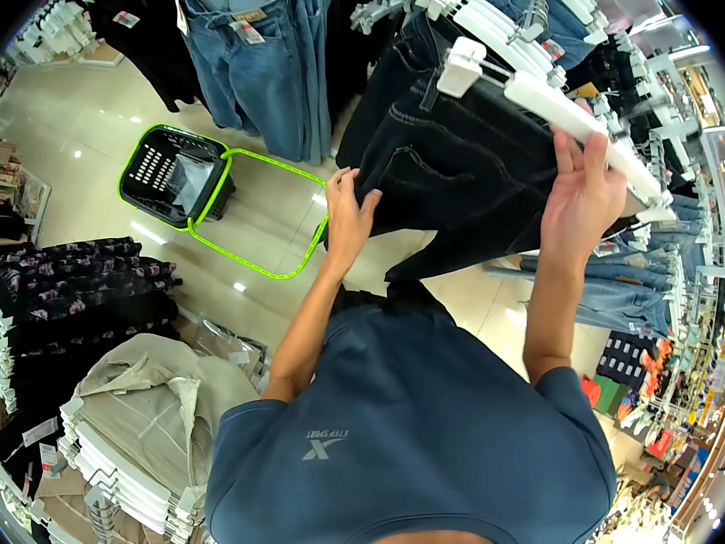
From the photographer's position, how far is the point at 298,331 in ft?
1.321

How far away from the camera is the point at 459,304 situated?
65.66 inches

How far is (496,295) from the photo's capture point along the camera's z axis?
170.6 cm

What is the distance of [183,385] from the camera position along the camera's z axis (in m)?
0.446

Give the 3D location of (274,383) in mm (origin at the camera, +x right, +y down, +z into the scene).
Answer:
(-128, 161, 368)

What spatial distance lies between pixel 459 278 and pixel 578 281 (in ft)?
4.470

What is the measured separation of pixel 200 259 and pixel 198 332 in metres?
0.403

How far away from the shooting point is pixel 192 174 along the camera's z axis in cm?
115.6

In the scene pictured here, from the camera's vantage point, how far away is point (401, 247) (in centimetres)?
133.8

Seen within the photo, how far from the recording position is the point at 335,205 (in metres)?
0.419

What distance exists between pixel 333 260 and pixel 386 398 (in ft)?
0.711

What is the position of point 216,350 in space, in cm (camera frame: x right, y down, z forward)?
(-72.8, 37.8, 120.9)

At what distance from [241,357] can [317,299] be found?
111.1 centimetres

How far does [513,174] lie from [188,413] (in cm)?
63.9

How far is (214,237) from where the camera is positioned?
1.279 meters

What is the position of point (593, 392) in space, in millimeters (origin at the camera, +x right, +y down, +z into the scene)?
(2219, 1081, 1772)

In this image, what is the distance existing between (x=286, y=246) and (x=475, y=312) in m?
1.272

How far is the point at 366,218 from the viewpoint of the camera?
422 mm
